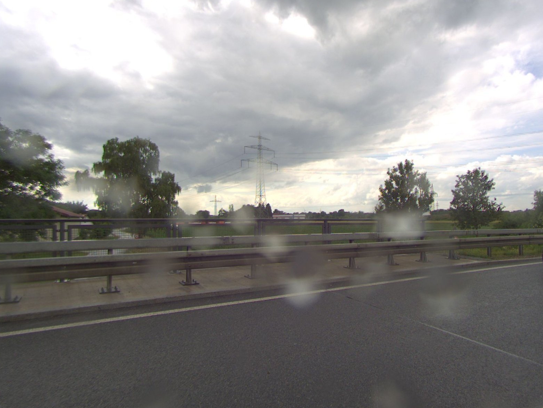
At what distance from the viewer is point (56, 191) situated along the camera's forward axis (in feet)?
84.3

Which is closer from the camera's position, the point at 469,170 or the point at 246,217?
the point at 246,217

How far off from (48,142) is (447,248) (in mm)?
23285

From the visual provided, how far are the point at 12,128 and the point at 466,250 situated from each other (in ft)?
82.0

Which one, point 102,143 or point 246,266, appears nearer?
point 246,266

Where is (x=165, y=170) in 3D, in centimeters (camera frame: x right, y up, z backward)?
(-1471, 443, -4770)

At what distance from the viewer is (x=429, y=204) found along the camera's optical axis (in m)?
37.3

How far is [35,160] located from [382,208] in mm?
34728

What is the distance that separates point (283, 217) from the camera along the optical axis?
8.49 m

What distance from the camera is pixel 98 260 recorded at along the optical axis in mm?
5311

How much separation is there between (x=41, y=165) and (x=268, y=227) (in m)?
19.1

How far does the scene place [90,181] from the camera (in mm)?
43798

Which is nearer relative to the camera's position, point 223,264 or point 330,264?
point 223,264

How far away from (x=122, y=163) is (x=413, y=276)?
1813 inches

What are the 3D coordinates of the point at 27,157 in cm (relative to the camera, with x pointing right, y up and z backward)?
(-1400, 257, -1981)

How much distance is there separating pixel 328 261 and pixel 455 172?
43.4 meters

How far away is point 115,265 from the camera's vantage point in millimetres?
5490

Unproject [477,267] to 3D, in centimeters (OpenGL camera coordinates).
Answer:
(521, -155, -855)

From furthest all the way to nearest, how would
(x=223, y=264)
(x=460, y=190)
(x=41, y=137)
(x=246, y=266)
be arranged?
(x=460, y=190)
(x=41, y=137)
(x=246, y=266)
(x=223, y=264)

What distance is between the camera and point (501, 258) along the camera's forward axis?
10.1m

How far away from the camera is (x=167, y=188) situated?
151ft

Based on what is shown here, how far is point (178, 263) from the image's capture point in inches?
234

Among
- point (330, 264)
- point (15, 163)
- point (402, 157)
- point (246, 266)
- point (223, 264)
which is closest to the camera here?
point (223, 264)
